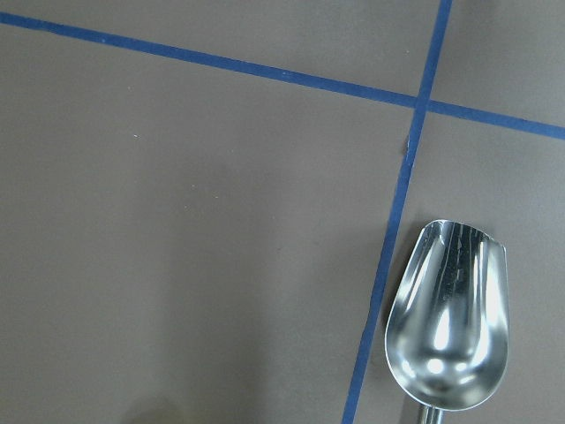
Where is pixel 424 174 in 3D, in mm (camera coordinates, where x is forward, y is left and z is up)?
(357, -123, 32)

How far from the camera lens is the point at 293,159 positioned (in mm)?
361

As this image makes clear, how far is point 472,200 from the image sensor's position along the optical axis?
0.356 m

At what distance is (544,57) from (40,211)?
466mm

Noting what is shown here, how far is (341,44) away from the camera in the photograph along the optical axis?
0.357 metres

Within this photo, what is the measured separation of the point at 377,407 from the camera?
1.194 feet

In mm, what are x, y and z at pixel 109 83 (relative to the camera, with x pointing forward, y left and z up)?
(366, 156, 114)

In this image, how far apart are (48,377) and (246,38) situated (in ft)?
1.172

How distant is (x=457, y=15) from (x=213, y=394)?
0.398m

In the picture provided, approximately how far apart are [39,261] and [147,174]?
0.129 m

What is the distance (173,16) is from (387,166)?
0.761 feet

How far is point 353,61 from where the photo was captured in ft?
1.170

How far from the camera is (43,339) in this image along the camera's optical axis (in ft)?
1.229

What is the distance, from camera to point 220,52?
0.361 m

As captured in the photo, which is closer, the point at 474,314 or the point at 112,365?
the point at 474,314

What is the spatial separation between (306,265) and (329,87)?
158 mm

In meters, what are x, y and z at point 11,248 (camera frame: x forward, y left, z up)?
(0.374, 0.249, -0.035)

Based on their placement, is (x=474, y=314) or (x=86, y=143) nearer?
(x=474, y=314)

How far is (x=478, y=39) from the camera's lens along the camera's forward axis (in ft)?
1.155

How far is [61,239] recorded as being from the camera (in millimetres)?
371
